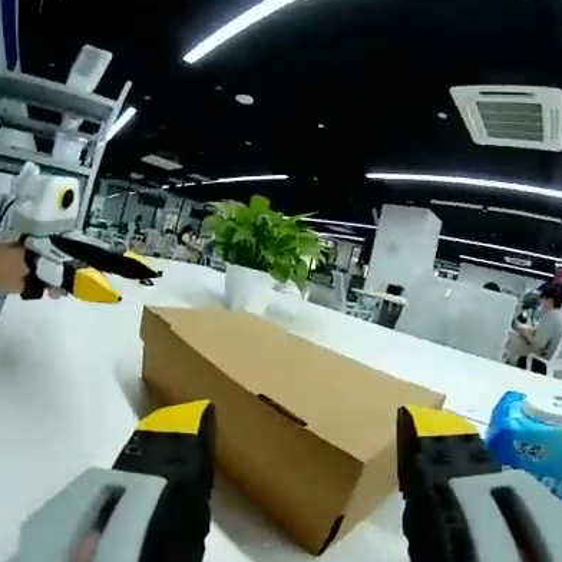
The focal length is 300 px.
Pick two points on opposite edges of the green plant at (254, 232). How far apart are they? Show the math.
Physical size ~ 33.8 cm
Edge pixels: (212, 215), (316, 259)
Apparent size = sqrt((316 - 212)**2 + (259 - 215)**2) = 113 px
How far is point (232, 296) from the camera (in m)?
0.862
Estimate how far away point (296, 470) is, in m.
0.149
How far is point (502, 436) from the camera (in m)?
0.147
